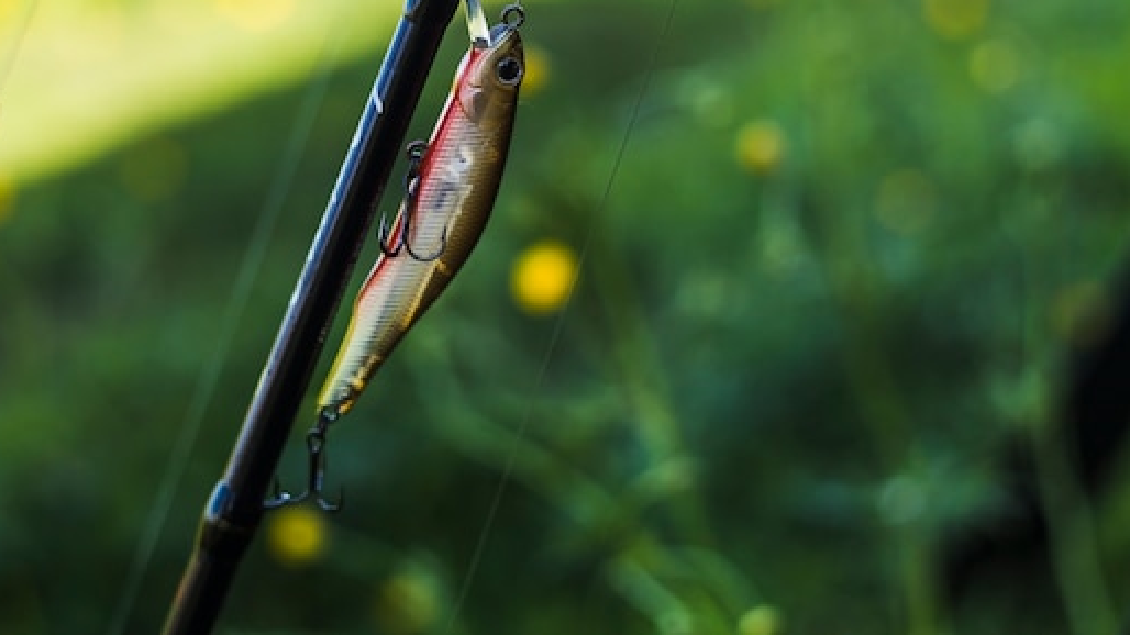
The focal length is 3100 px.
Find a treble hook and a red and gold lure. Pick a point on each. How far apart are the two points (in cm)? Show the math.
Treble hook: pixel (410, 212), depth ~ 55.5 cm
Red and gold lure: pixel (427, 218), depth ~ 55.3 cm
Offset across the image ~ 0.3 cm
Depth offset = 55.5 - 55.3 = 0.2 cm
Distance = sqrt(offset across the image**2 + depth offset**2) = sqrt(0.3**2 + 0.2**2) = 0.4 cm
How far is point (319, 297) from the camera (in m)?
0.563
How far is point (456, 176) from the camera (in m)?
0.550
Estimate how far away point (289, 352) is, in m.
0.566
